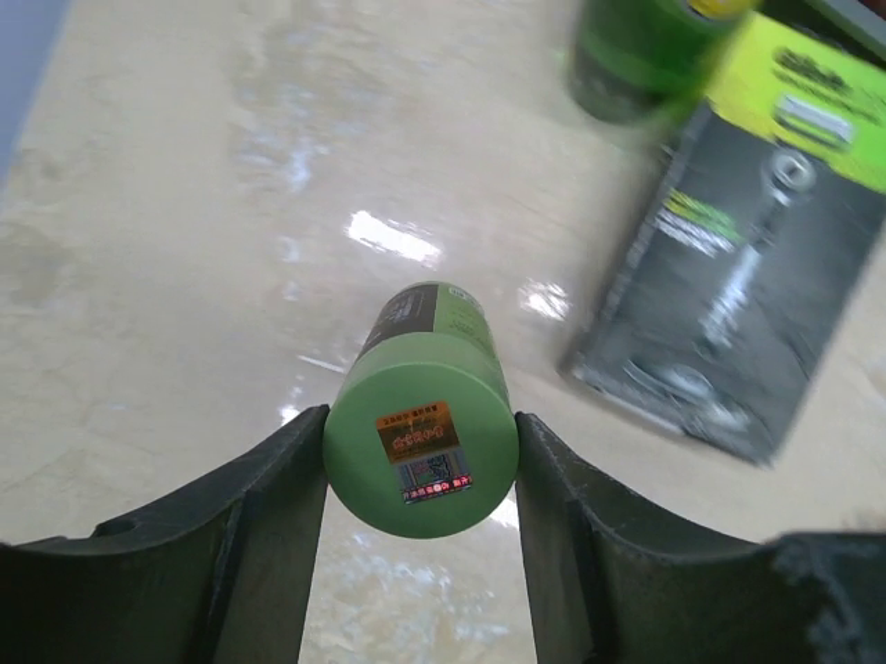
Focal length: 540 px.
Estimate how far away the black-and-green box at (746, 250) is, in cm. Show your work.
Physical size ≈ 18.3 cm
Opposite edges: (664, 422), (841, 53)
Size in the image = √((841 − 664)² + (422 − 53)²) = 409 px
Depth = focal length × physical size ÷ size in the image = 540 × 18.3 ÷ 409 = 24.2 cm
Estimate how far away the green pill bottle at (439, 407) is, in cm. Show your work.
Physical size ≈ 4.6 cm
Opposite edges: (324, 436), (506, 391)
Size in the image = √((506 − 324)² + (436 − 391)²) = 187 px
Depth = focal length × physical size ÷ size in the image = 540 × 4.6 ÷ 187 = 13.3 cm
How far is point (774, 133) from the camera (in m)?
0.238
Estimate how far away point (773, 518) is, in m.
0.288
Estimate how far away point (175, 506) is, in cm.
8.3
